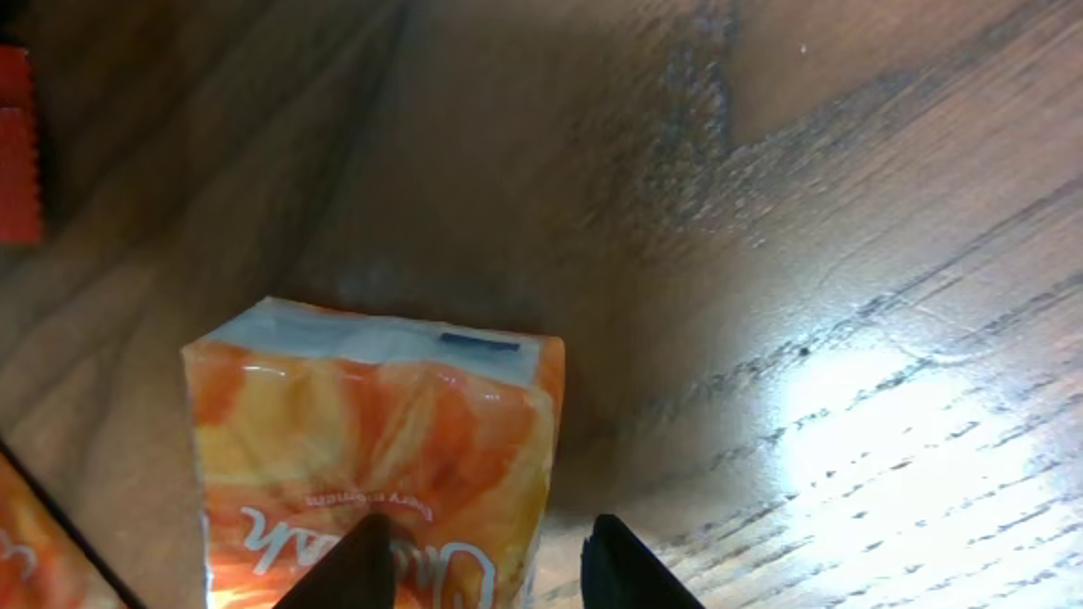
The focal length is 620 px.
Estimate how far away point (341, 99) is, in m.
0.095
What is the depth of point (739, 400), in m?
0.095
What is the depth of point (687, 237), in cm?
8.9
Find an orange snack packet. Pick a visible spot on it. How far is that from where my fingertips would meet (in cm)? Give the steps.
Where the fingertips would meet: pixel (477, 549), depth: about 9.5 cm
Orange snack packet: pixel (377, 454), depth: about 8.9 cm
Ahead = object depth - fingertip depth = 8.9 - 9.5 = -0.6 cm
Right of the fingertips: about -1.5 cm
Down from the fingertips: about -1.6 cm
Straight-line distance = sqrt(ahead^2 + right^2 + down^2) = sqrt((-0.6)^2 + (-1.5)^2 + (-1.6)^2) = 2.3 cm
